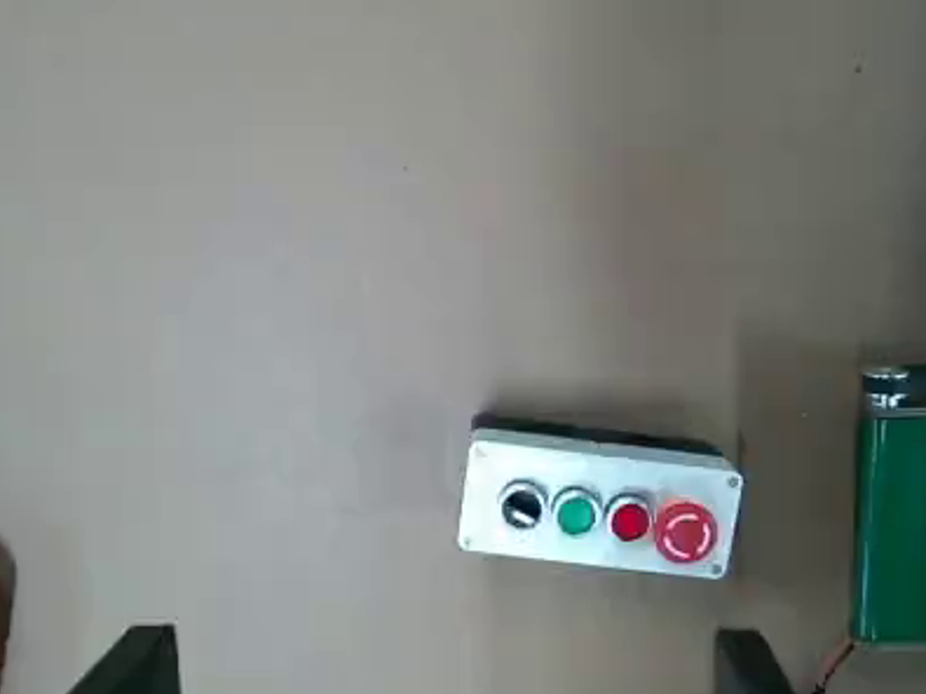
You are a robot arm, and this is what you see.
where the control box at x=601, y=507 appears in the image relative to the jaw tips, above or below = above
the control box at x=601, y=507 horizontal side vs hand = right
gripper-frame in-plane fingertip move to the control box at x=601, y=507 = right by 0.063 m / down by 0.097 m
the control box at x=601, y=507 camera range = 0.556 m
